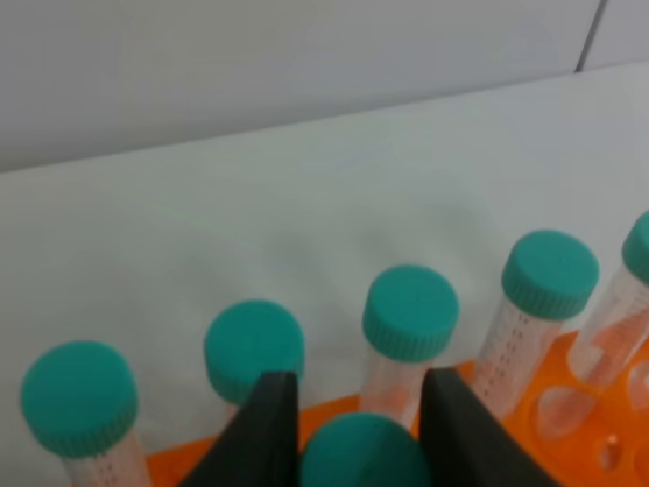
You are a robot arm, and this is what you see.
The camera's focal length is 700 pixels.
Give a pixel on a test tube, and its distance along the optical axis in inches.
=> <365, 472>, 4.0 inches
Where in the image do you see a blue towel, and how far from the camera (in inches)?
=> There isn't a blue towel in this view.
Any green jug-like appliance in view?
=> No.
